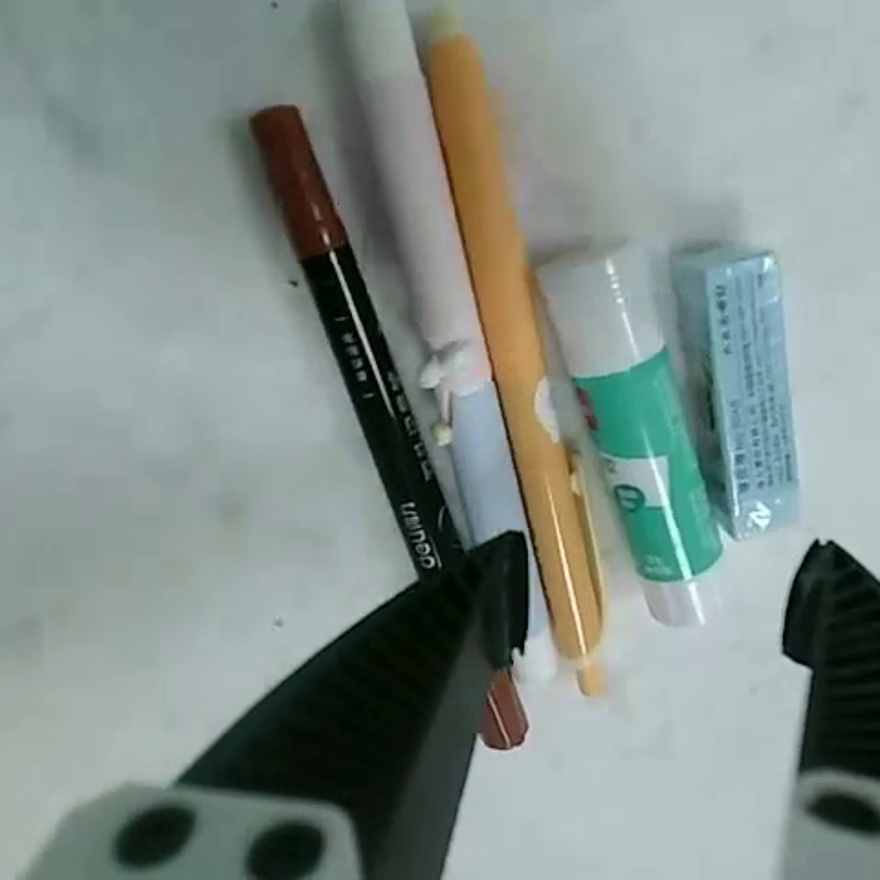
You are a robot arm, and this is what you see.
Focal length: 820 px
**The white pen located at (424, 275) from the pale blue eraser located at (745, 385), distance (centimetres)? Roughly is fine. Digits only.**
7

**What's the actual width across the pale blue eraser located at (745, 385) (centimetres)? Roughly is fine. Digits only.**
2

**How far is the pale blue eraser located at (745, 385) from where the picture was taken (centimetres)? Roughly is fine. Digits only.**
17

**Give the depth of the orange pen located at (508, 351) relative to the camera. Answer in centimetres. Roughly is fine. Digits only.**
16

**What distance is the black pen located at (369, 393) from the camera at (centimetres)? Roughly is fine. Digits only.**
16

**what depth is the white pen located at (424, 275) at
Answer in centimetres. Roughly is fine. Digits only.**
16

